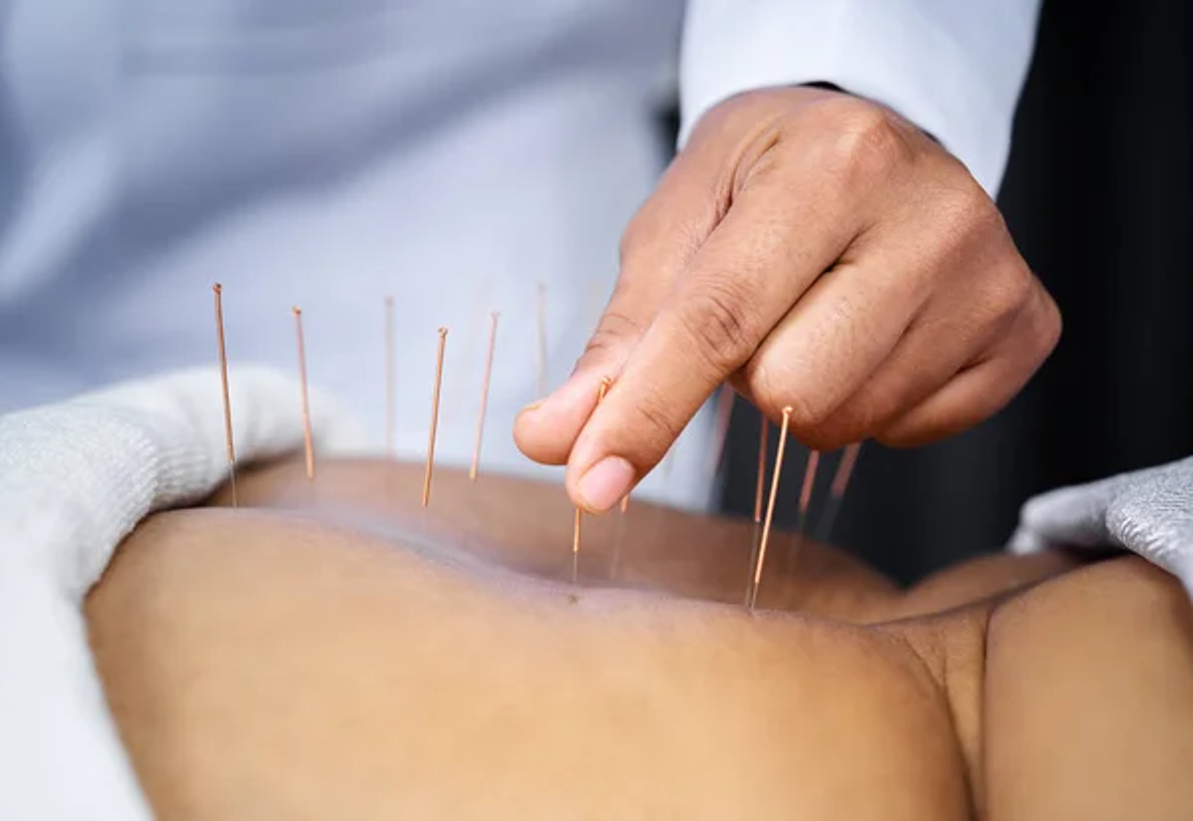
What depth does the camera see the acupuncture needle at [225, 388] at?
Roughly 14.5 inches
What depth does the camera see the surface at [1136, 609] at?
Roughly 12.0 inches
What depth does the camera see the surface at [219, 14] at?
Roughly 19.7 inches
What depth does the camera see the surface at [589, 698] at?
Roughly 11.5 inches
